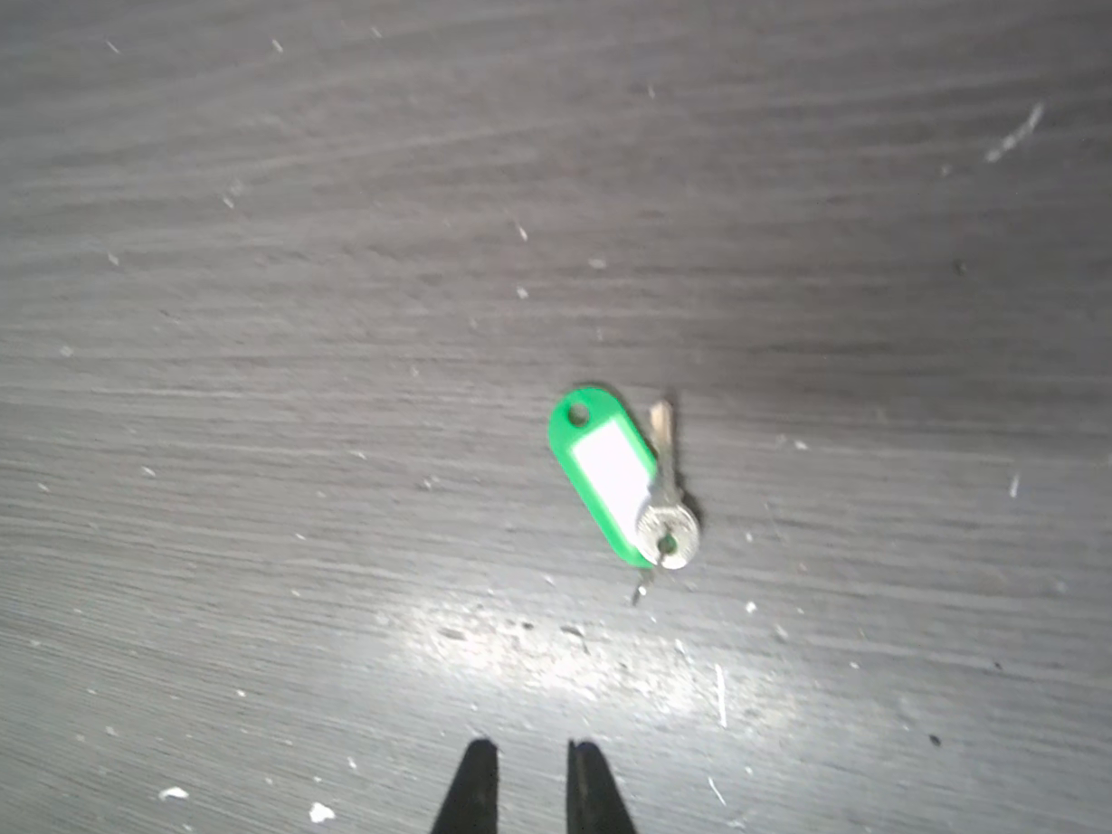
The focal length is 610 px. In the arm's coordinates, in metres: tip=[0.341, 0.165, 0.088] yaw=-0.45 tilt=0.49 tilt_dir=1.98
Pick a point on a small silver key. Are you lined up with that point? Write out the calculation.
Small silver key: at (666, 528)
Going straight down, the gripper lands at: (633, 580)
Error right in the image: about 0.008 m
Error up in the image: about 0.015 m
Image right, in the arm's axes = (cos(yaw), sin(yaw)) = (cos(-0.45), sin(-0.45)) = (0.900, -0.435)
Image up, in the arm's axes = (-sin(yaw), cos(yaw)) = (0.435, 0.900)
Move = error right * image right + error up * image up = 0.008 * (0.900, -0.435) + 0.015 * (0.435, 0.900) = (0.014, 0.010) m
New position = tip + move = (0.341, 0.165) + (0.014, 0.010) = (0.355, 0.175) m
Length of the move = sqrt(0.014^2 + 0.010^2) = 0.017 m
Lined up (within 0.02 m)? 0.017 < 0.02, so yes
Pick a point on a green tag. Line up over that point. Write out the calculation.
Green tag: at (605, 457)
Going straight down, the gripper lands at: (633, 580)
Error right in the image: about -0.009 m
Error up in the image: about 0.031 m
Image right, in the arm's axes = (cos(yaw), sin(yaw)) = (cos(-0.45), sin(-0.45)) = (0.900, -0.435)
Image up, in the arm's axes = (-sin(yaw), cos(yaw)) = (0.435, 0.900)
Move = error right * image right + error up * image up = -0.009 * (0.900, -0.435) + 0.031 * (0.435, 0.900) = (0.005, 0.032) m
New position = tip + move = (0.341, 0.165) + (0.005, 0.032) = (0.346, 0.197) m
Length of the move = sqrt(0.005^2 + 0.032^2) = 0.032 m
Lined up to begin with (within 0.02 m)? 0.032 >= 0.02, so no
